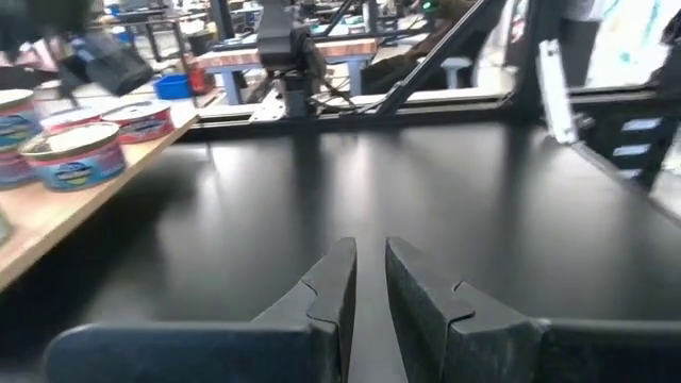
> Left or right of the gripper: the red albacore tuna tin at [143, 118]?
Left
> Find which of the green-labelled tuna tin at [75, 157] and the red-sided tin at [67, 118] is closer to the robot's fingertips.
The green-labelled tuna tin
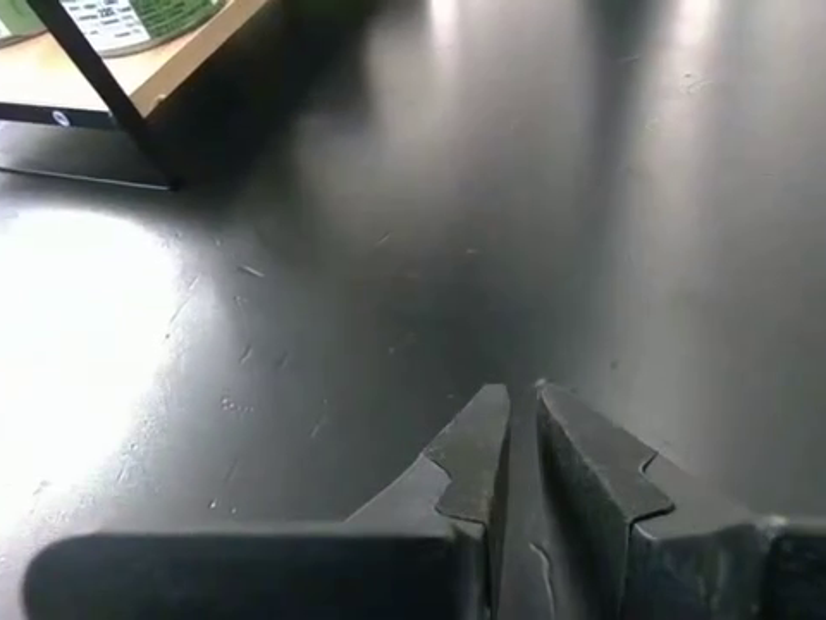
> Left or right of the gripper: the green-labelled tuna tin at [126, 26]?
Left
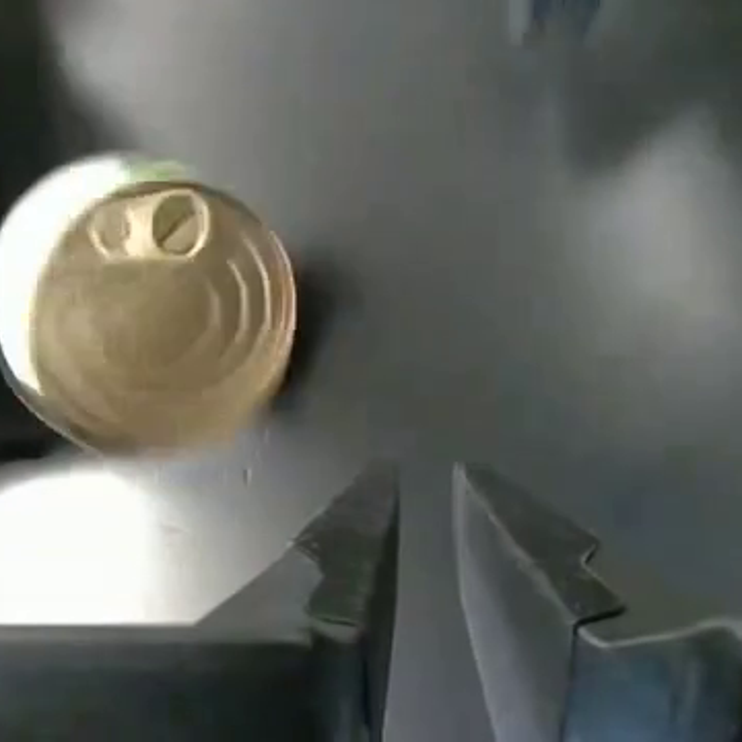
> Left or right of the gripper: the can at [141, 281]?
Left
